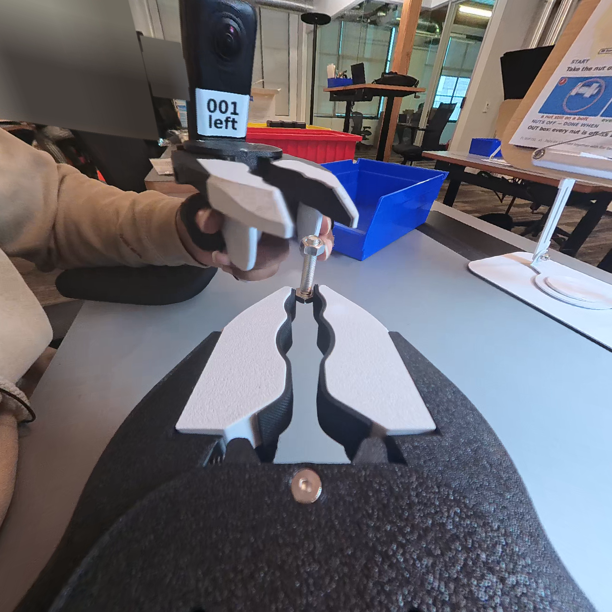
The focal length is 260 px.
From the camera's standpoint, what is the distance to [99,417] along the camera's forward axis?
196 millimetres

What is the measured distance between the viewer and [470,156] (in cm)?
196.9

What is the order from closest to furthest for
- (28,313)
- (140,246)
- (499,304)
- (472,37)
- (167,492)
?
(167,492) → (28,313) → (140,246) → (499,304) → (472,37)

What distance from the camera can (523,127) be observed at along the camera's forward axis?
13.16 inches

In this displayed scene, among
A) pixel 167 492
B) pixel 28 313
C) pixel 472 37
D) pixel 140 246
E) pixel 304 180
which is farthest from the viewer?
pixel 472 37

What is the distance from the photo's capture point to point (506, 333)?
0.952ft

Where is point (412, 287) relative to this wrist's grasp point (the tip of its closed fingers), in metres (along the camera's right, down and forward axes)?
(0.149, -0.017, 0.214)

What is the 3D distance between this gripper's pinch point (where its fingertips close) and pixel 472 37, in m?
6.988

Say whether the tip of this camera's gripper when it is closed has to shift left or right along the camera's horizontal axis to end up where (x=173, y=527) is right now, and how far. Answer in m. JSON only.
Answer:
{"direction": "left", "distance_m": 0.023}

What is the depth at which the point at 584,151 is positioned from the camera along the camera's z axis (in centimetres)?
28.7

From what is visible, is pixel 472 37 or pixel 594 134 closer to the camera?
pixel 594 134

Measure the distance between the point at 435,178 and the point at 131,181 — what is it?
107.0 cm

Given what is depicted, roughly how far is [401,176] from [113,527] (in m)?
0.671

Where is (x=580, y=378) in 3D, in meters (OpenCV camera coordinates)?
(0.259, 0.068, 0.242)

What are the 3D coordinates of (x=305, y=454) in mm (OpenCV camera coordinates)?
(0, 104, 180)

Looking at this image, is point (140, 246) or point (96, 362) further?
point (140, 246)

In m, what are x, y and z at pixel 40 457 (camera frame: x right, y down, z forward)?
(-0.178, 0.102, 0.172)

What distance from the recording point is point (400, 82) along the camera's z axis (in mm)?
2774

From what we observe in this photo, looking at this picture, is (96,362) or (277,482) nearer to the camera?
(277,482)

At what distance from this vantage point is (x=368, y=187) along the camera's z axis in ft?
2.076

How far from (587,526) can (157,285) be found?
1.345 ft

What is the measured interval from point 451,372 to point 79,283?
42.1 centimetres

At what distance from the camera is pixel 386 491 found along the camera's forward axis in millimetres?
49

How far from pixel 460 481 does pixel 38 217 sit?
383 millimetres

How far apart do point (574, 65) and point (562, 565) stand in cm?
49.0

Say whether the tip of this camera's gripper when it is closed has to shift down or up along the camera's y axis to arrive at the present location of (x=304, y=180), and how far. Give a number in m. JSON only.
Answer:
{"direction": "up", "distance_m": 0.065}

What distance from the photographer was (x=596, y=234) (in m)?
2.717
